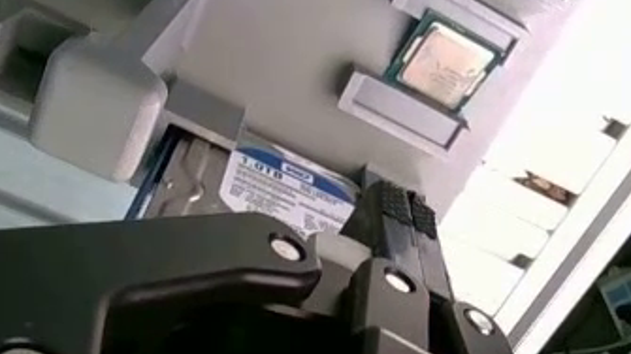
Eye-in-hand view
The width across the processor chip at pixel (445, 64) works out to 37 mm.
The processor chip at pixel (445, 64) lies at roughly 316 mm from the camera.
